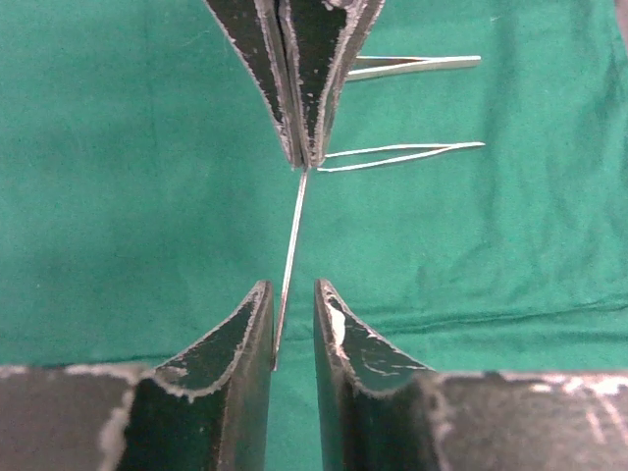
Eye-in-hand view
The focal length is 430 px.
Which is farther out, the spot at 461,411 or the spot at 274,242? The spot at 274,242.
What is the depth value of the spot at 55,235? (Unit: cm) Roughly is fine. ~25 centimeters.
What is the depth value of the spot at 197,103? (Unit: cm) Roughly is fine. ~26 centimeters.
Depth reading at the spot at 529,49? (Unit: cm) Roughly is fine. ~27 centimeters.
